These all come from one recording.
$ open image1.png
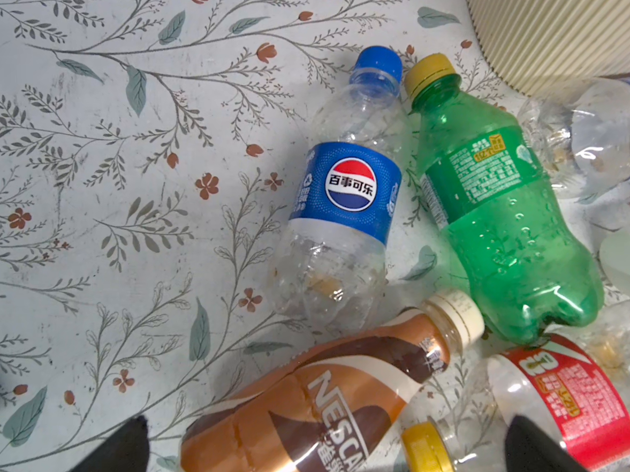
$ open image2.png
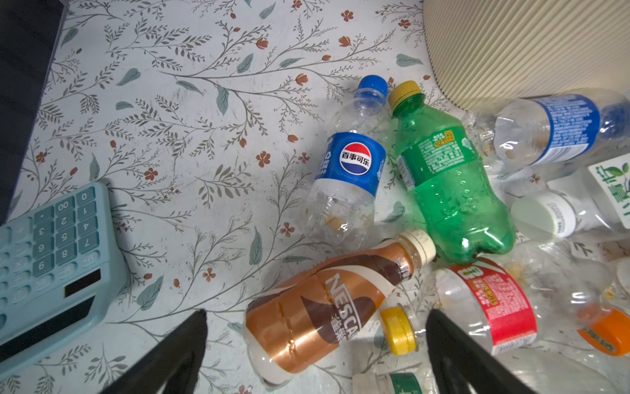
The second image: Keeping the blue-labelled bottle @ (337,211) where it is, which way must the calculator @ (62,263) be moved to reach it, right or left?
right
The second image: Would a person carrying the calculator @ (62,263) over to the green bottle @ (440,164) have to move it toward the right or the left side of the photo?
right
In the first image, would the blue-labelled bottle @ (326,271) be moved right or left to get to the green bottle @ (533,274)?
right
